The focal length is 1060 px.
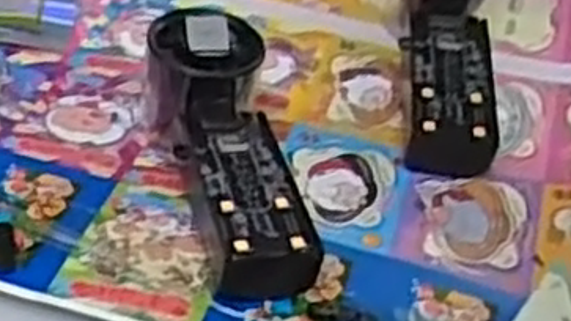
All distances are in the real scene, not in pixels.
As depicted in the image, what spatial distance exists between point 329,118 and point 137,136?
0.11 metres

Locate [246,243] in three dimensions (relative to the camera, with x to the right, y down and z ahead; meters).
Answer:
(-0.016, 0.034, 0.440)

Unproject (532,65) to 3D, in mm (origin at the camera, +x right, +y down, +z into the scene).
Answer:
(141, -54, 642)

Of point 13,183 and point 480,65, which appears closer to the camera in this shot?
point 13,183

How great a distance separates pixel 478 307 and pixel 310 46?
0.22m

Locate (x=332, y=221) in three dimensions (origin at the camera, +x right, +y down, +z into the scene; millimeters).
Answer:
(22, 29, 514)

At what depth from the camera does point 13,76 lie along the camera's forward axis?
22.82 inches

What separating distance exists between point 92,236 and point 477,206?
0.20 metres

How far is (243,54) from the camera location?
530 millimetres

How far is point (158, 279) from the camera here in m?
0.45

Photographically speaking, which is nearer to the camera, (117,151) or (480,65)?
(117,151)

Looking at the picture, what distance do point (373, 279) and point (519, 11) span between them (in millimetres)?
278

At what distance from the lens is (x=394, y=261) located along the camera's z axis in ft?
1.61

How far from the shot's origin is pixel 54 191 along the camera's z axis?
0.49m

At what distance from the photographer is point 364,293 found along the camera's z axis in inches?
18.39

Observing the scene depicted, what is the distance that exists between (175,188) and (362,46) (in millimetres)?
188

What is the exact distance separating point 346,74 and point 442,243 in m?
0.15

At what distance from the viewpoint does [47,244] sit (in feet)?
1.50

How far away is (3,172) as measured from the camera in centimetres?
49.7

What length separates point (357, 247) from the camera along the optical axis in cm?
50.2
